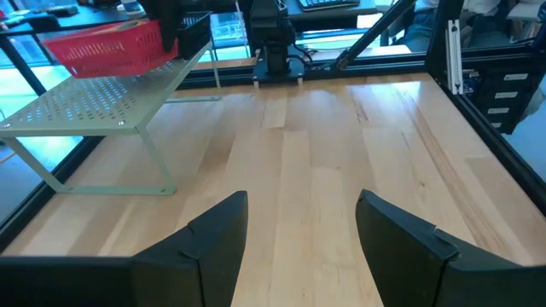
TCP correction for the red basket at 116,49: left: 21.8 cm, up: 6.4 cm
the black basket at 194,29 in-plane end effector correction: left: 14.9 cm, up: 9.8 cm
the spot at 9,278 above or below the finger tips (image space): below
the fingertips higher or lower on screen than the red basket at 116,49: lower
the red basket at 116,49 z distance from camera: 35.6 cm
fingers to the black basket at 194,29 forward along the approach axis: 41.2 cm
